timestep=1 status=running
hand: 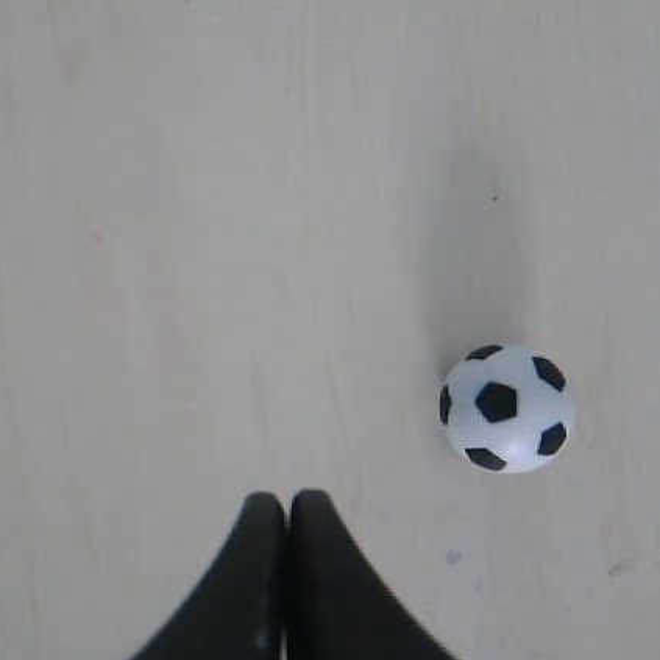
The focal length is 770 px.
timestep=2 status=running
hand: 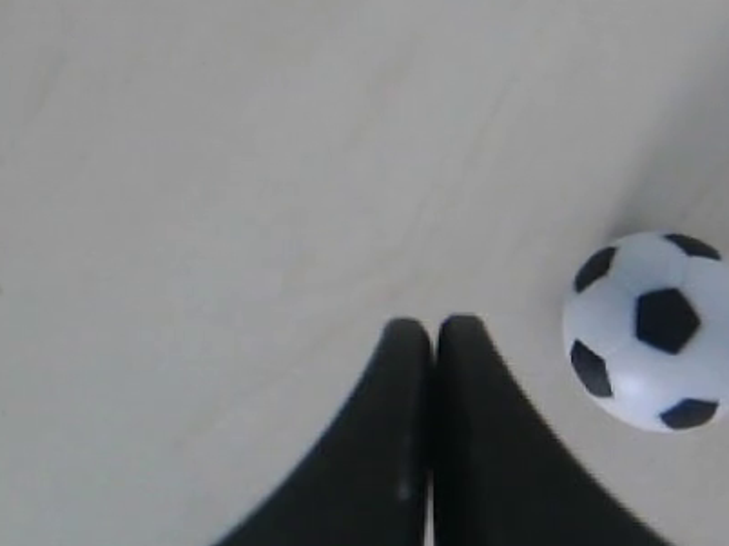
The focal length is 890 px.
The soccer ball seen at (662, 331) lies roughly 4.7 centimeters from the fingertips.
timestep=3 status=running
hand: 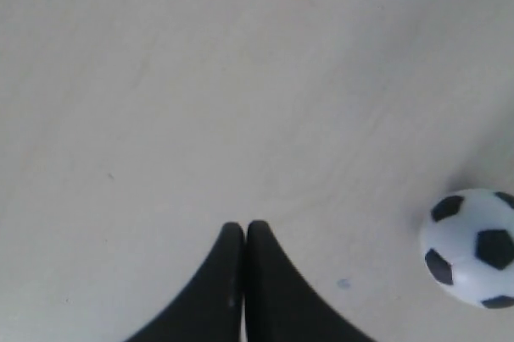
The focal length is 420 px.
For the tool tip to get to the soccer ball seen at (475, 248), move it 6.3 centimeters to the right, 0.4 centimeters up and 0.4 centimeters back.
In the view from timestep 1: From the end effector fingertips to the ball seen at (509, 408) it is 9.6 centimeters.
